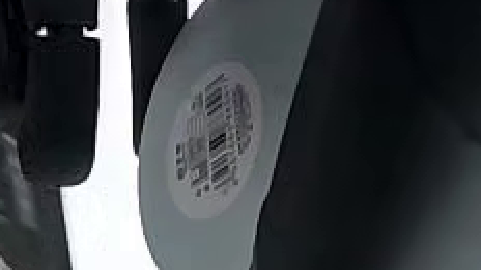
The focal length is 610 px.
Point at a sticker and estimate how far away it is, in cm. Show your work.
Location: (218, 125)
Edges: (195, 219), (234, 63)
Span in the image = √((234 − 195)² + (219 − 63)²) = 161 px
Physical span ≈ 2.8 cm
Distance = focal length × physical span / span in the image = 610 × 2.8 / 161 = 10.6 cm
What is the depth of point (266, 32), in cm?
10.3
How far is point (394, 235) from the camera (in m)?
0.050
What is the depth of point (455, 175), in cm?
4.6
